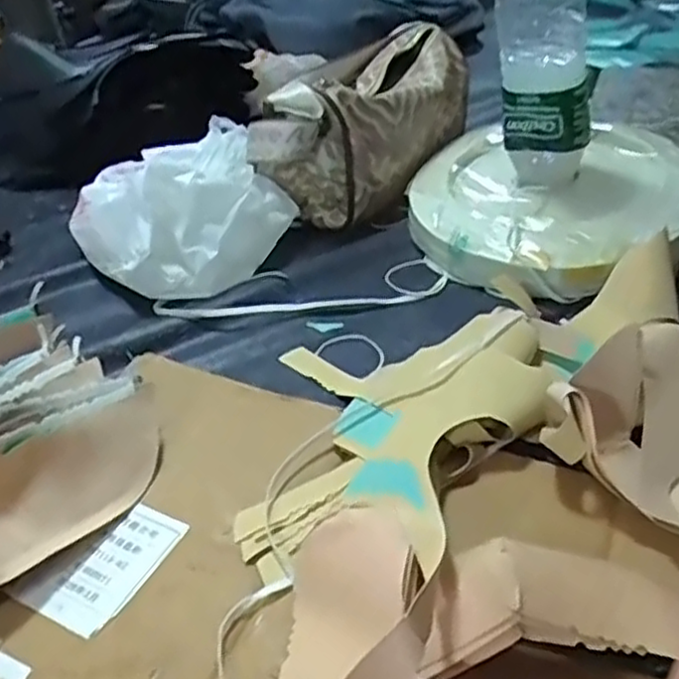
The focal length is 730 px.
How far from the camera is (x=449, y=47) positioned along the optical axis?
71.8 centimetres

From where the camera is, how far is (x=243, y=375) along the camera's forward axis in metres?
0.529

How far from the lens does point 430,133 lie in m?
0.687

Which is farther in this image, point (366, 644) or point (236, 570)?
point (236, 570)

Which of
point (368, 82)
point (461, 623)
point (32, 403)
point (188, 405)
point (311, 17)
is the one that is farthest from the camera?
point (311, 17)

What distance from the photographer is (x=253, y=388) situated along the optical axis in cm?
51.0

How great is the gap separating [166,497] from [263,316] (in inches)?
7.14

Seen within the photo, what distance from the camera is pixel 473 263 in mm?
580

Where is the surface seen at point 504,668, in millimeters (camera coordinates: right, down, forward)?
(77, 154, 340)

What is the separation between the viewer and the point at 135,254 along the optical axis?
1.874 feet

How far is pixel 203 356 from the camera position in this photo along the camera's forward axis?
0.543 metres

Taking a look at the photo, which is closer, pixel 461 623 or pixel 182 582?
pixel 461 623

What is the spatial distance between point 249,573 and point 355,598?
0.076 metres

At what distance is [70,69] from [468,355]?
0.579 m

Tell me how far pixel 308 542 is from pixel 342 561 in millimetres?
31

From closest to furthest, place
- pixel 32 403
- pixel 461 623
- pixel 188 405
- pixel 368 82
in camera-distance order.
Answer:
pixel 461 623 → pixel 32 403 → pixel 188 405 → pixel 368 82

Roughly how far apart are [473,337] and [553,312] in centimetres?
8.7

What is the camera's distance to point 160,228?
0.585m

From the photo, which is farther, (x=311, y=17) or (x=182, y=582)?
(x=311, y=17)

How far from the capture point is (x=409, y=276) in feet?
2.000

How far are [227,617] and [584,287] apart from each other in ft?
1.152

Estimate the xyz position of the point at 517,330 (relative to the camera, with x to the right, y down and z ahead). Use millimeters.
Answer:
(123, -7, 501)

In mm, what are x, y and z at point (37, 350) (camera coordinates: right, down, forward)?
(-199, 8, 479)
